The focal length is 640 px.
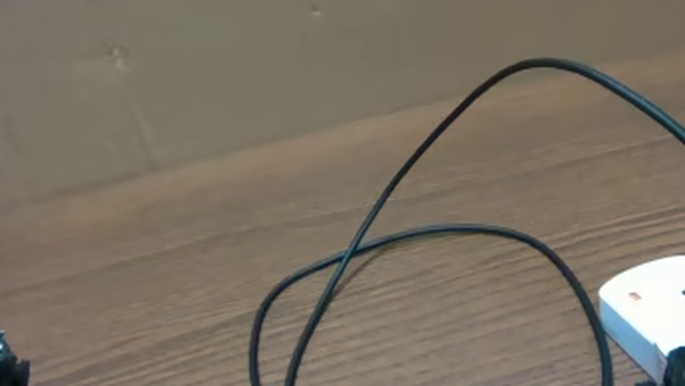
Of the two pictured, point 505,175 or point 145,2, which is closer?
point 505,175

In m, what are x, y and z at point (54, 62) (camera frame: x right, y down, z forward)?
(-0.270, -0.123, 0.597)

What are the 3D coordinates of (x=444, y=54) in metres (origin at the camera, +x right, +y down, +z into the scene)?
(0.099, -0.135, 0.615)

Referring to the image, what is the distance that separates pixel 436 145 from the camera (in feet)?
1.832

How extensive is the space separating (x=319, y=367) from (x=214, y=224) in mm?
200

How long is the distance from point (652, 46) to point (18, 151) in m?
0.638

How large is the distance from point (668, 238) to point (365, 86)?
0.324 meters

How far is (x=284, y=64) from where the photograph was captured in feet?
2.001

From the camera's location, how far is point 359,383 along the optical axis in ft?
1.145

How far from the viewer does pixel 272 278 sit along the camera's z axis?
448 mm

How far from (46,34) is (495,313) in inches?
18.57

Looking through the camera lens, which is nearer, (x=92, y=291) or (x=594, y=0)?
(x=92, y=291)

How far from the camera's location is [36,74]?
601mm

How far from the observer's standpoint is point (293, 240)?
48.1 cm

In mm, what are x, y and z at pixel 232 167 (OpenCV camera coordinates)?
(-105, -25, 617)

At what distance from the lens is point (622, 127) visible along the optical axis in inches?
19.96

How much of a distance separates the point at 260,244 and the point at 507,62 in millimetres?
309

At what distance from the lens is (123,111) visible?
0.623 metres

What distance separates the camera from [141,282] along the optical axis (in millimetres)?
482

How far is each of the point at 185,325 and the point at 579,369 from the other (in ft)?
0.794

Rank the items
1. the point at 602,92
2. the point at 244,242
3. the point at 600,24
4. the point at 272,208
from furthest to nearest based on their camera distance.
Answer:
the point at 600,24 > the point at 602,92 > the point at 272,208 > the point at 244,242

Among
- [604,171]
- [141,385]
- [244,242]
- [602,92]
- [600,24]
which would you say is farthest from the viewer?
[600,24]

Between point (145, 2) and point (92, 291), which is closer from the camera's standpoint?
point (92, 291)
